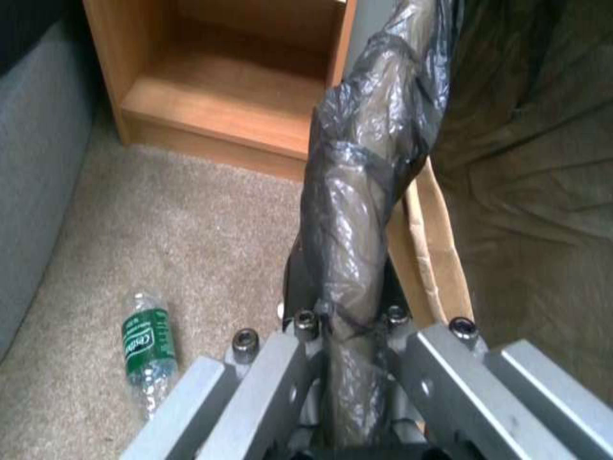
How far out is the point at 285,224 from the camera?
2.029ft

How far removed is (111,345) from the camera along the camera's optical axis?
0.463 meters

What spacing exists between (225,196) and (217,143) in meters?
0.086

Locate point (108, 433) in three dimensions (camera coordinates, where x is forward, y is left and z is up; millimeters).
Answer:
(411, 257, -198)

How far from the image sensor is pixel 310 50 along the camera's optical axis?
0.798m

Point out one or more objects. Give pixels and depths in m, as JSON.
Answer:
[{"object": "green bottle", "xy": [148, 347], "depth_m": 0.413}]

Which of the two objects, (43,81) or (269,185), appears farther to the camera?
(269,185)

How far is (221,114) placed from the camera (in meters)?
0.631

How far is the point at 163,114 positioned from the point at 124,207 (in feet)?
0.498

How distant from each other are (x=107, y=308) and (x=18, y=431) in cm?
14.6

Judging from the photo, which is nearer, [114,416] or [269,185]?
[114,416]

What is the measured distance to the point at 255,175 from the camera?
0.663 metres

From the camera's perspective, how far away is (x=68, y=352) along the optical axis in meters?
0.449

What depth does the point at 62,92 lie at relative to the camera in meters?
0.528

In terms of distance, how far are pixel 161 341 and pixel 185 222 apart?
20.4 centimetres

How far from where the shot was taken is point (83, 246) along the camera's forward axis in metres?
0.527

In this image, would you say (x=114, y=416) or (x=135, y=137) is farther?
(x=135, y=137)

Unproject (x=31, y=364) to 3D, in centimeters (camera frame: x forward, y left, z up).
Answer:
(43.4, 37.7, -13.7)
